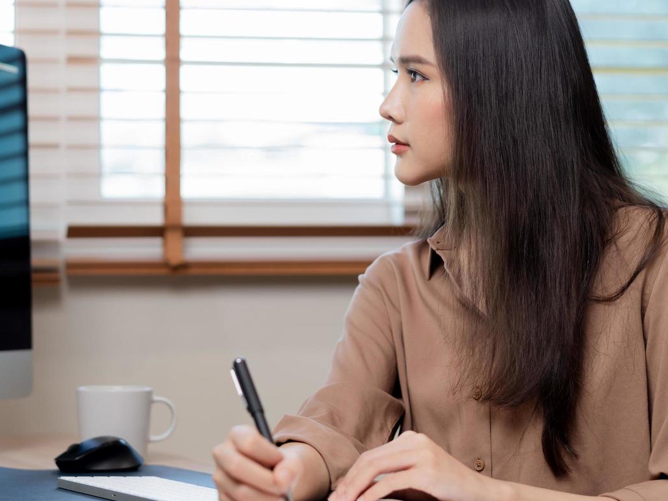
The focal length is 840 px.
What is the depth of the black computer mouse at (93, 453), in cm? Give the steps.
Edge pixels: (54, 461), (142, 457)
True size: about 10.5 cm
Size in pixels = sqrt((142 - 54)^2 + (461 - 457)^2) = 88 px
Distance from the camera = focal length * true size / size in pixels = 840 * 10.5 / 88 = 100.2 cm
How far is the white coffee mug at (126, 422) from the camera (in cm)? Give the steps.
Edge pixels: (77, 422), (176, 422)
True size: about 13.8 cm
Size in pixels = 176 - 77 = 99 px
Distance from the camera = focal length * true size / size in pixels = 840 * 13.8 / 99 = 117.1 cm
